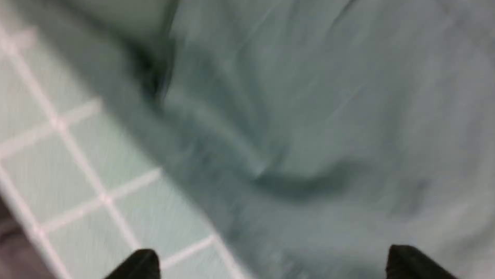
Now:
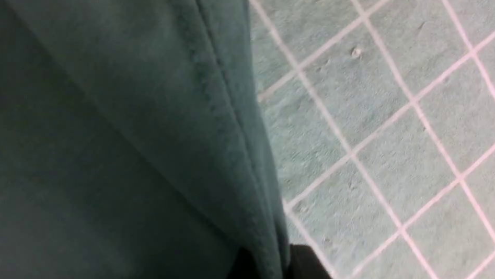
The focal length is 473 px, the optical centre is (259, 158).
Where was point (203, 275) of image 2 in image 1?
out of view
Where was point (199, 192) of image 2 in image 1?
out of view
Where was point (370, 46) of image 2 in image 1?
out of view
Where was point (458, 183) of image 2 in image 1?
out of view
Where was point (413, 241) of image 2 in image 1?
out of view
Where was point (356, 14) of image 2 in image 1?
out of view
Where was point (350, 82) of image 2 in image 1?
out of view
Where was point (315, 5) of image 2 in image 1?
out of view
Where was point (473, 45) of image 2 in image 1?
out of view
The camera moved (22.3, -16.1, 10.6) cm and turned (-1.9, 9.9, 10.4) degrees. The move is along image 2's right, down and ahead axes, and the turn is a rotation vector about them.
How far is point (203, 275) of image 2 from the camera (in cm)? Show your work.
Match in image 1: out of view, so can't triangulate
Depth ≈ 18.4 cm
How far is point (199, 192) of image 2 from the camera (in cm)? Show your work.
Match in image 1: out of view, so can't triangulate
Depth ≈ 16.9 cm
